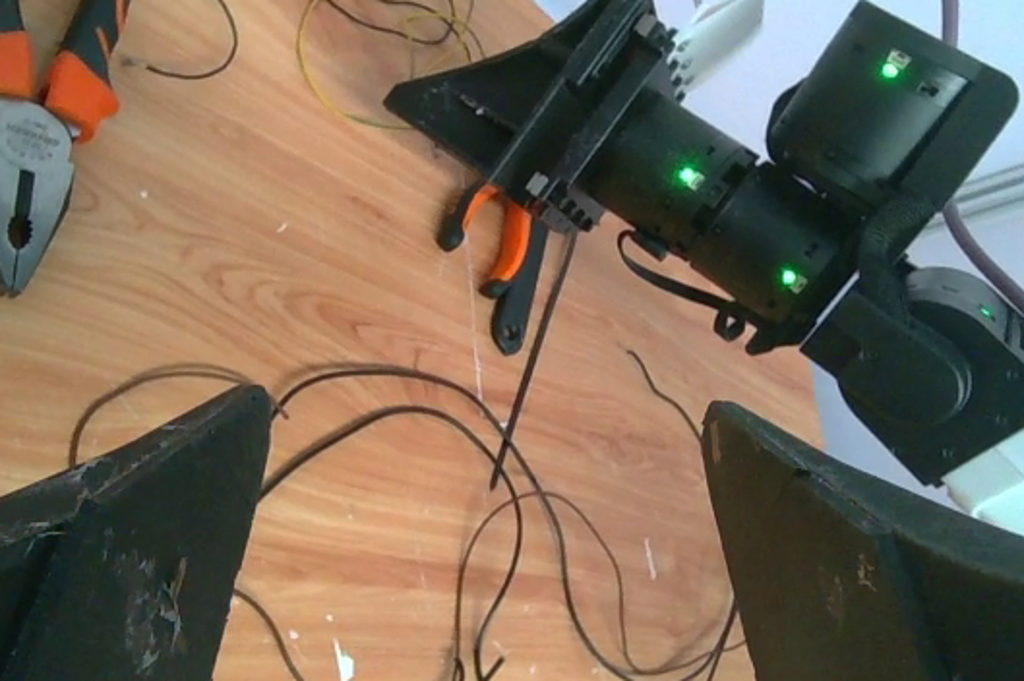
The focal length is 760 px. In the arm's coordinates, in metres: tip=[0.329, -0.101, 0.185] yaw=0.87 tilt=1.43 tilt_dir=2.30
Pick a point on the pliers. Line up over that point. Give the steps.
Pliers: pixel (20, 165)
Spot straight below the gripper: (120, 533)
Error right in the picture ~ -0.070 m
Error up in the picture ~ 0.107 m
Picture right, in the arm's axes = (cos(yaw), sin(yaw)) = (cos(0.87), sin(0.87)) = (0.645, 0.764)
Picture up, in the arm's axes = (-sin(yaw), cos(yaw)) = (-0.764, 0.645)
Move = error right * picture right + error up * picture up = -0.070 * (0.645, 0.764) + 0.107 * (-0.764, 0.645) = (-0.127, 0.016) m
New position = tip + move = (0.329, -0.101) + (-0.127, 0.016) = (0.202, -0.085) m
Length of the move = sqrt((-0.127)**2 + 0.016**2) = 0.128 m
Lined up before moving (within 0.02 m)? 0.128 >= 0.02, so no
